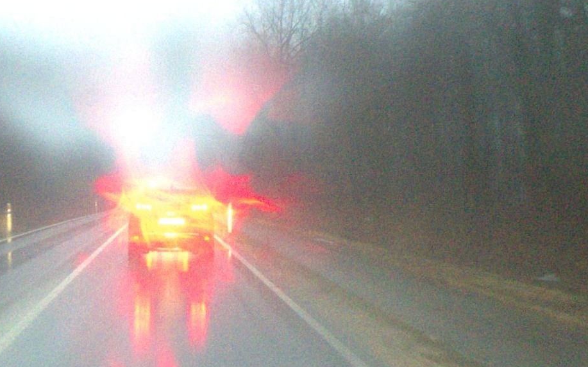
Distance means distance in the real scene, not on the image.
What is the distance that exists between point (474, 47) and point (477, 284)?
10.1 m

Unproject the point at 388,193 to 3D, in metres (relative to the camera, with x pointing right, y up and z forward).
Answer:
(4.05, -0.39, 45.24)

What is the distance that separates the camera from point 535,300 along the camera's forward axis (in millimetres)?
15542

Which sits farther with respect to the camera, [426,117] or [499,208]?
[426,117]

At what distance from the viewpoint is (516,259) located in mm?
26807

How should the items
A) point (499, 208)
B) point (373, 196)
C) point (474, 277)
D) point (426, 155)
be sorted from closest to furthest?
point (474, 277) < point (499, 208) < point (426, 155) < point (373, 196)

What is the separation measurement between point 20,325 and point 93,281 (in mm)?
8334

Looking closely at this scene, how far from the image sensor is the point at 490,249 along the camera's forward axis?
2985 cm

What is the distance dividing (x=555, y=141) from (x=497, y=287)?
7516 mm

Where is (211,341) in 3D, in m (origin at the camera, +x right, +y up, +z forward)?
(-1.58, -2.87, 19.76)

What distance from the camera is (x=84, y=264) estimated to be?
19.6 m

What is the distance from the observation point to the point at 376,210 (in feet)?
149

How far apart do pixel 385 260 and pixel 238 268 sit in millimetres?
5891

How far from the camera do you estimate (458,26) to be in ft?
89.7

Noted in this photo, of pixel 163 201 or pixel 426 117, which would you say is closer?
pixel 163 201

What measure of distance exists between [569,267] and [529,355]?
14.2m

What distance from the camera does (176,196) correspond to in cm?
1978

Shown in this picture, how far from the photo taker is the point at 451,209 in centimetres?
3332

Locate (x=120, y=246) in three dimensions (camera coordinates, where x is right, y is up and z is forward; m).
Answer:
(-3.30, -1.16, 19.56)

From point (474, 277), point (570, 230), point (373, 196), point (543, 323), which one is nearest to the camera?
point (543, 323)

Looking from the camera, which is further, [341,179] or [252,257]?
[341,179]

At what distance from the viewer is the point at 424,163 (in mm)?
37125

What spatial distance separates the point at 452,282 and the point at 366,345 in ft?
29.1
